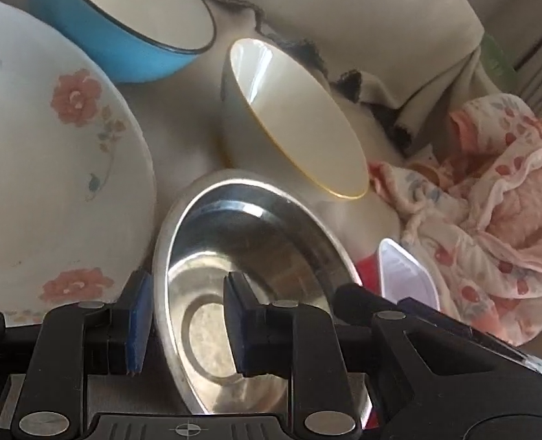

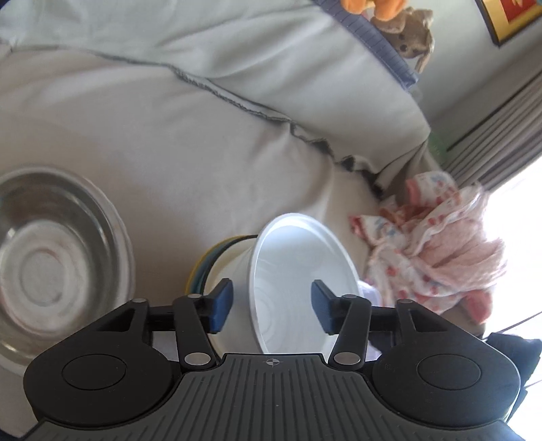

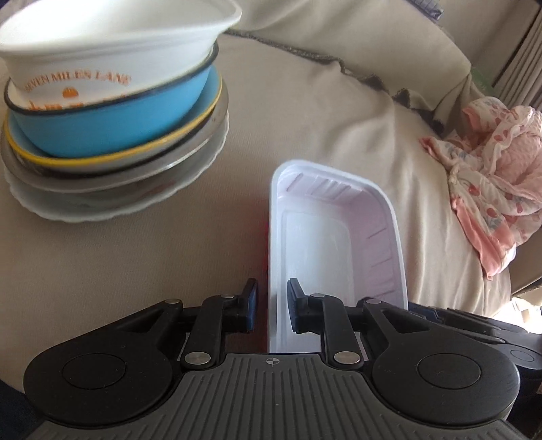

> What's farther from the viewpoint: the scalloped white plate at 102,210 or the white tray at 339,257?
That would be the white tray.
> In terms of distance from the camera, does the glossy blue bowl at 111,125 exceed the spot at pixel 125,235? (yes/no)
No
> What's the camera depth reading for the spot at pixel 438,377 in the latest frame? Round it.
The spot at pixel 438,377 in the latest frame sits about 2 inches away.
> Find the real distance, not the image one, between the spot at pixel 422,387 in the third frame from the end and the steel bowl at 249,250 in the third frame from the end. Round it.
approx 9 inches
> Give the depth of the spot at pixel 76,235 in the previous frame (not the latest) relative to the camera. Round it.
I'd say 7 inches.
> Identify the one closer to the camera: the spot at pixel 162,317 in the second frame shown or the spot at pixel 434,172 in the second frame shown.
The spot at pixel 162,317 in the second frame shown is the nearer one.
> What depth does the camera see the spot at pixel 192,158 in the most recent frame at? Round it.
The camera is 5 inches from the spot at pixel 192,158 in the most recent frame.
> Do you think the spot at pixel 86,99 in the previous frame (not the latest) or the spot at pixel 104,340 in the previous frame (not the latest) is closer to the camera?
That's the spot at pixel 104,340 in the previous frame (not the latest).
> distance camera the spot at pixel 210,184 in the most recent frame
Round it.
The camera is 7 inches from the spot at pixel 210,184 in the most recent frame.
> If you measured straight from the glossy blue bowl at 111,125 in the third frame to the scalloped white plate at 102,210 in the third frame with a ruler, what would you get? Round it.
About 2 inches.
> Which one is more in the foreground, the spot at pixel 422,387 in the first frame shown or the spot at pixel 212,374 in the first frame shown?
Should be the spot at pixel 422,387 in the first frame shown.
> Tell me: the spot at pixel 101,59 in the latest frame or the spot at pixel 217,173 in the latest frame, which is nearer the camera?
That's the spot at pixel 101,59 in the latest frame.
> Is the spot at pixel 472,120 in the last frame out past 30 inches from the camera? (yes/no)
No
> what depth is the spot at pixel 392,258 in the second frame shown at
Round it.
20 inches from the camera.
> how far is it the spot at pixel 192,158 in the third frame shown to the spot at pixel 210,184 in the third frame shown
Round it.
Somewhere around 2 inches.
